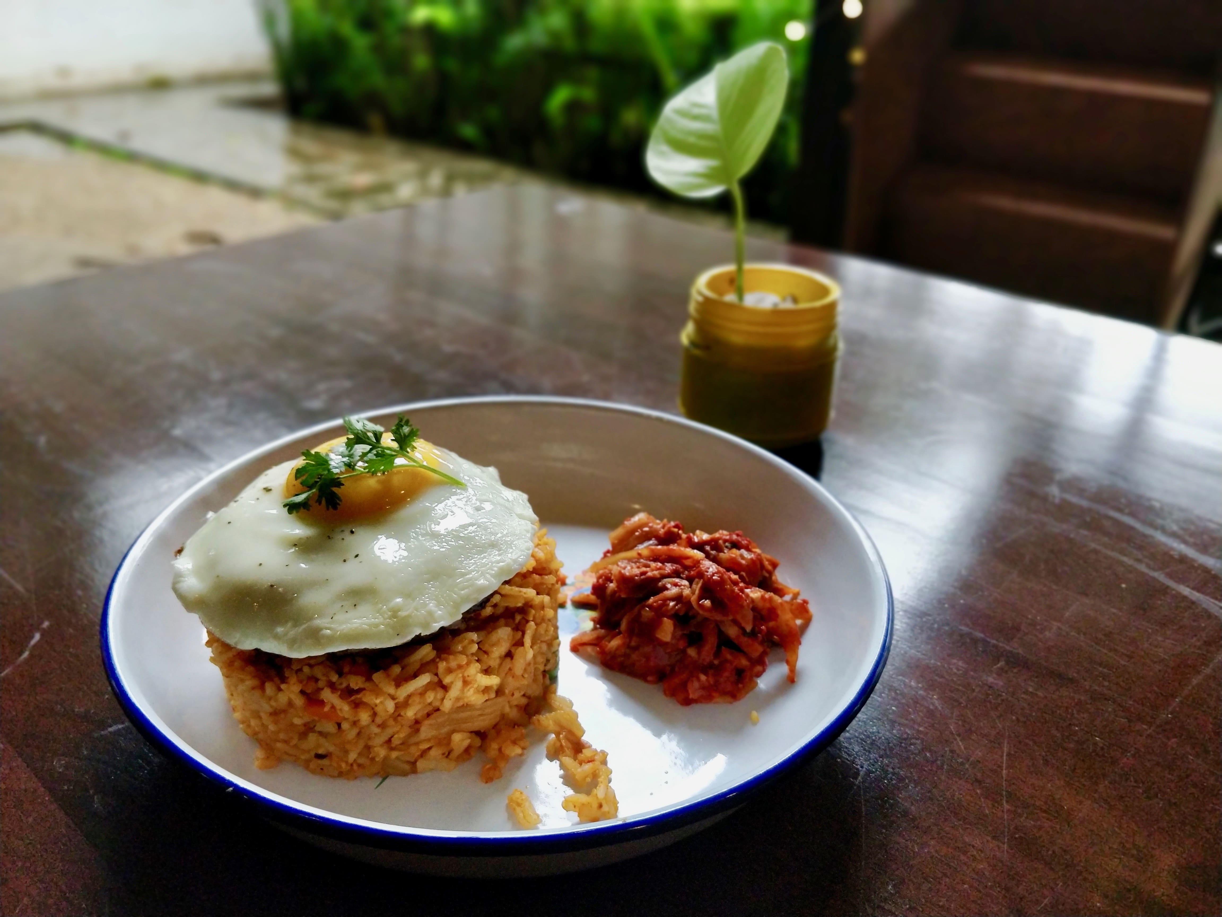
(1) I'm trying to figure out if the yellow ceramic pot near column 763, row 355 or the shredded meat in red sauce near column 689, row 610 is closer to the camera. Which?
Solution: The shredded meat in red sauce
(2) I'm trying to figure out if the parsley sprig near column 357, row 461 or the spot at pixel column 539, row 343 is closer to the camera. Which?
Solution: The parsley sprig near column 357, row 461
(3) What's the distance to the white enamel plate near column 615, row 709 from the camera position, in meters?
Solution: 0.422 m
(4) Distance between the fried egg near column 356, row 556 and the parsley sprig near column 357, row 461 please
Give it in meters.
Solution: 0.032 m
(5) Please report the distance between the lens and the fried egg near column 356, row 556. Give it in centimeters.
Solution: 39.2 cm
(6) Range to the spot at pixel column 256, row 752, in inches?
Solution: 15.7 in
